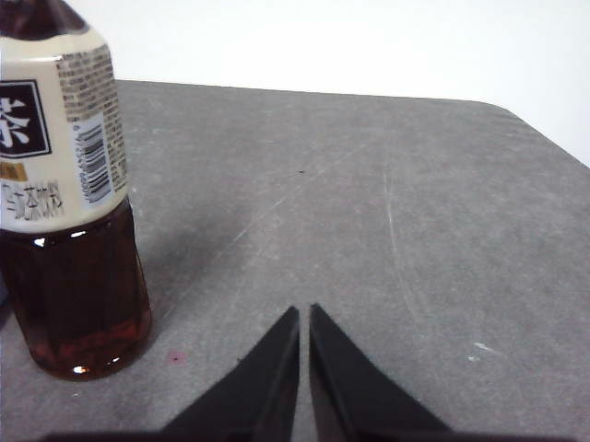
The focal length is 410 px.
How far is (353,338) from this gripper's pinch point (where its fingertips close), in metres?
0.155

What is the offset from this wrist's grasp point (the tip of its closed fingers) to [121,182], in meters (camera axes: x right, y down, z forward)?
(-0.083, -0.046, 0.066)

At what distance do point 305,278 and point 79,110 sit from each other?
19.5 centimetres

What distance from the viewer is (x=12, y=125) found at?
0.145m

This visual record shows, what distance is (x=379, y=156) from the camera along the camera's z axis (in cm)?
50.5

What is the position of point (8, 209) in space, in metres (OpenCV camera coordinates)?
(-0.115, -0.004, 0.163)

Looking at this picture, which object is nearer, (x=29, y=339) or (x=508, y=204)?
(x=29, y=339)

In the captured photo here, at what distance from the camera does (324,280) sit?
0.310 metres

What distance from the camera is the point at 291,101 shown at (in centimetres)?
64.5

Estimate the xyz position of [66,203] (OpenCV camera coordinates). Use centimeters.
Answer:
(-9.5, -0.6, 16.9)

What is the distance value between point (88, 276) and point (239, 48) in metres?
0.536

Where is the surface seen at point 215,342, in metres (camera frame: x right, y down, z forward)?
(-0.053, 0.075, 0.255)

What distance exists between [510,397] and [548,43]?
61.9 cm

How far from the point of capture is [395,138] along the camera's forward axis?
55.8cm

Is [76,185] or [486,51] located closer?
[76,185]

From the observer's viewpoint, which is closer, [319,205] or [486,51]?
[319,205]

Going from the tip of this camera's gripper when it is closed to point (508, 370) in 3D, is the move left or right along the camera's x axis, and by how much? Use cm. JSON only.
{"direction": "right", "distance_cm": 12.6}

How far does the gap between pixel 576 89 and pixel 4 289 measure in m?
0.821

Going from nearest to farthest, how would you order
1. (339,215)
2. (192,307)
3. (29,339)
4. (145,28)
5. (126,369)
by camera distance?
(29,339)
(126,369)
(192,307)
(339,215)
(145,28)

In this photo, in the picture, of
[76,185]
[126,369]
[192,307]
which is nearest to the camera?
[76,185]

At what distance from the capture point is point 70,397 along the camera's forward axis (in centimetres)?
21.6

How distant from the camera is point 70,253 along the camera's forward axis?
0.597 ft

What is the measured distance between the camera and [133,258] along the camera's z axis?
21.4 centimetres

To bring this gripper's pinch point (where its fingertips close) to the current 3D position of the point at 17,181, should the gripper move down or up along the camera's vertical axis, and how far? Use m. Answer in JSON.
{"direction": "up", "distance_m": 0.044}

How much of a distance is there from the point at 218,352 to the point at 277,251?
0.340 feet

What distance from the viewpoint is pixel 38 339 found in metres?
0.209

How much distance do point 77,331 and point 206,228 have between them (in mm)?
153
